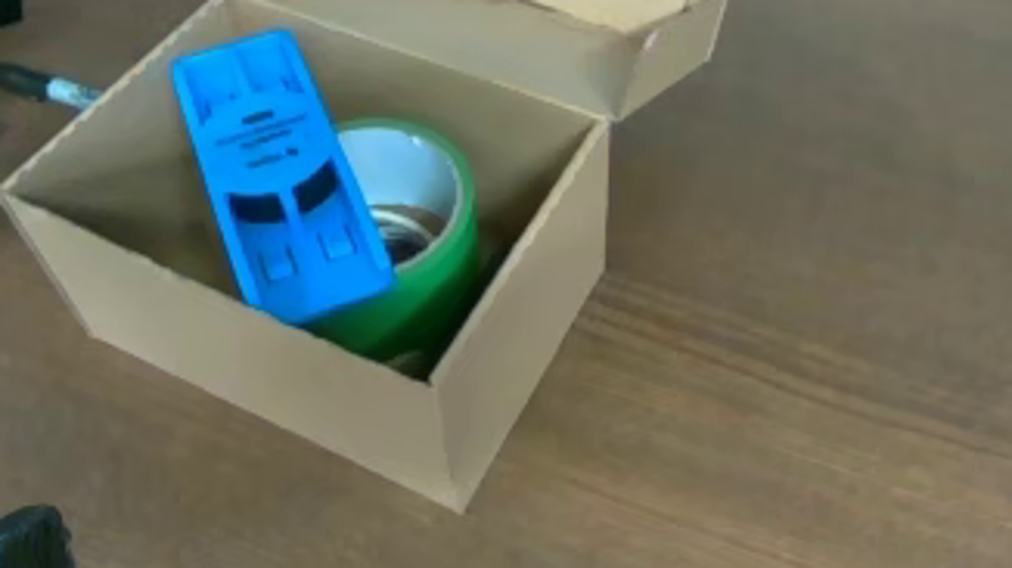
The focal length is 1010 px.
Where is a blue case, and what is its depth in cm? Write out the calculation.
Position in the image: (305, 249)
Edge pixels: (212, 200), (344, 154)
Span in pixels = sqrt((344 - 212)**2 + (200 - 154)**2) = 140 px
Physical span ~ 5.1 cm
Depth = focal length * physical span / span in pixels = 1010 * 5.1 / 140 = 36.8 cm
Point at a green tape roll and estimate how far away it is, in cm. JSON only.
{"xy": [414, 178], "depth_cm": 43.1}
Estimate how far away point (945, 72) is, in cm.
56.4
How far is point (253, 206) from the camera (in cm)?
37.6
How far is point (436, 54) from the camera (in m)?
0.429
